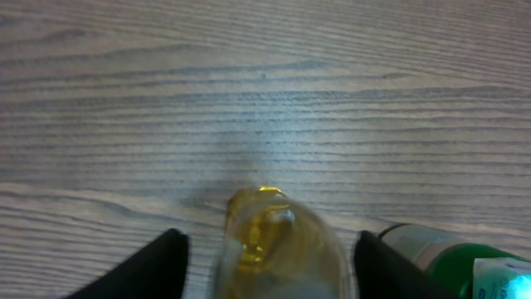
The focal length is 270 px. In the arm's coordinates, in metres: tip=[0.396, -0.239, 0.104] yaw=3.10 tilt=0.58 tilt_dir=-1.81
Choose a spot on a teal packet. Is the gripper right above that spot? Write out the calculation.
Teal packet: at (502, 274)
Spot straight below the gripper: (247, 213)
Offset right in the picture ~ 0.101 m
Offset up in the picture ~ -0.015 m
Picture right, in the arm's axes = (cos(yaw), sin(yaw)) = (cos(3.10), sin(3.10)) = (-0.999, 0.042)
Picture up, in the arm's axes = (-sin(yaw), cos(yaw)) = (-0.042, -0.999)
Move = offset right * picture right + offset up * picture up = 0.101 * (-0.999, 0.042) + (-0.015) * (-0.042, -0.999) = (-0.100, 0.019) m
Goal = tip + move = (0.396, -0.239) + (-0.100, 0.019) = (0.296, -0.220) m
Length of the move = sqrt((-0.100)**2 + 0.019**2) = 0.102 m
Lined up (within 0.02 m)? 0.102 >= 0.02, so no
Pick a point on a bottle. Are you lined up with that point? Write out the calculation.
Bottle: at (283, 261)
Spot straight below the gripper: (247, 213)
Offset right in the picture ~ 0.025 m
Offset up in the picture ~ -0.032 m
Picture right, in the arm's axes = (cos(yaw), sin(yaw)) = (cos(3.10), sin(3.10)) = (-0.999, 0.042)
Picture up, in the arm's axes = (-sin(yaw), cos(yaw)) = (-0.042, -0.999)
Move = offset right * picture right + offset up * picture up = 0.025 * (-0.999, 0.042) + (-0.032) * (-0.042, -0.999) = (-0.024, 0.033) m
Goal = tip + move = (0.396, -0.239) + (-0.024, 0.033) = (0.372, -0.206) m
Length of the move = sqrt((-0.024)**2 + 0.033**2) = 0.041 m
Lined up (within 0.02 m)? 0.041 >= 0.02, so no
